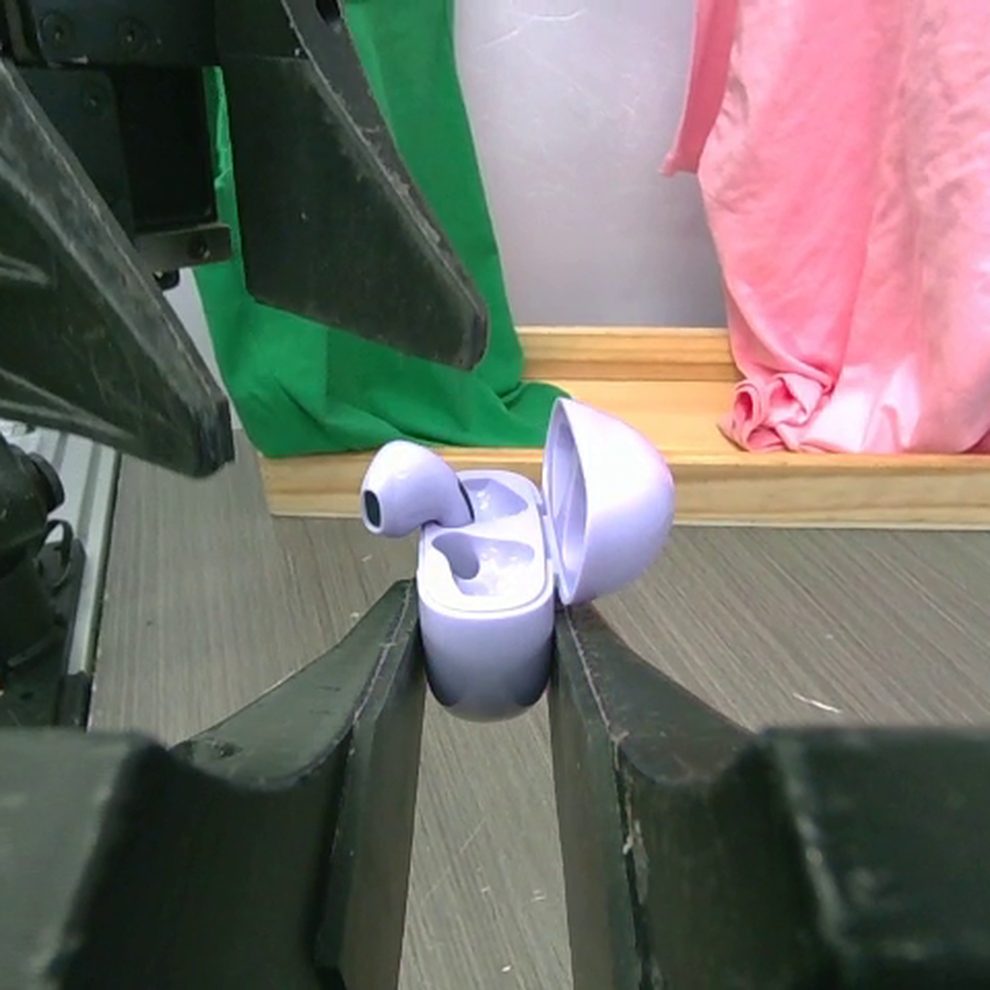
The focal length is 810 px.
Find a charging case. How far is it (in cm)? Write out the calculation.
Location: (572, 541)
Edge pixels: (428, 670), (630, 428)
Apparent size = √((630 - 428)² + (670 - 428)²) = 315 px
Real size ≈ 4.7 cm
Distance = focal length × real size / apparent size = 810 × 4.7 / 315 = 12.1 cm
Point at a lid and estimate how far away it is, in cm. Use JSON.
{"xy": [607, 485], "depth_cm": 11.4}
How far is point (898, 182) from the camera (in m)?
0.567
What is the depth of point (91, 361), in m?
0.123
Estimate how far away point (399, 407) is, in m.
0.614
